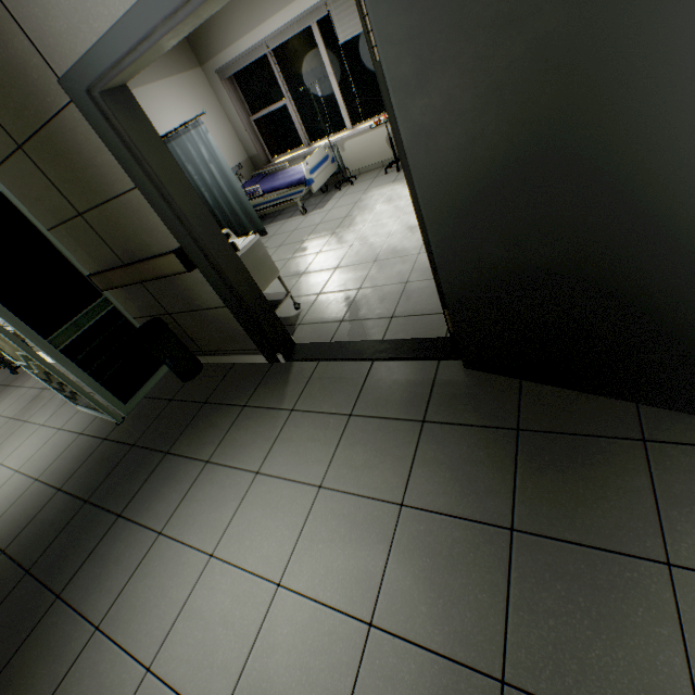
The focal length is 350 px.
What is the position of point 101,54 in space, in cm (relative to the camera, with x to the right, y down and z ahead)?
(-118, -140, 166)

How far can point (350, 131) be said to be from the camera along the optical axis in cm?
622

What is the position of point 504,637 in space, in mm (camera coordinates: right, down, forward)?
(562, 1041, 1245)

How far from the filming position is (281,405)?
2.65 m

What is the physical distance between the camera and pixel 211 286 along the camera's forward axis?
2641mm

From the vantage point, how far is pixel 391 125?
1.46 m

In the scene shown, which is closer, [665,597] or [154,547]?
[665,597]

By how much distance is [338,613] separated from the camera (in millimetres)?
1503

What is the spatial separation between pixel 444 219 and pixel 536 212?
370 mm

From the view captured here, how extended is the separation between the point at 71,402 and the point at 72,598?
240 cm

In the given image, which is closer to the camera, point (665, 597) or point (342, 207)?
point (665, 597)

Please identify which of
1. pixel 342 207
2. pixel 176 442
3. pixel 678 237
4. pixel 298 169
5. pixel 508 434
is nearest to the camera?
pixel 678 237

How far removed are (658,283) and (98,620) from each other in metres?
3.10

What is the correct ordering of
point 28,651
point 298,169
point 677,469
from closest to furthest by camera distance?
point 677,469 < point 28,651 < point 298,169

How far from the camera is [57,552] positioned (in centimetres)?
244

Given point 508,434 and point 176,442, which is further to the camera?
point 176,442

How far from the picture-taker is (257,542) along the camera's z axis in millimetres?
1896

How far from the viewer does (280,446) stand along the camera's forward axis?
2344mm

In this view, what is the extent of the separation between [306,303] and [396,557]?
2.64m

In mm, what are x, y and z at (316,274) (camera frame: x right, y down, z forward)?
(-369, -875, 4148)

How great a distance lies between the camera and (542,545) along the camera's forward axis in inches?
55.0

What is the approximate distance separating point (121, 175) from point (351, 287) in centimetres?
207

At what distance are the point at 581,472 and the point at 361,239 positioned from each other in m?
3.55
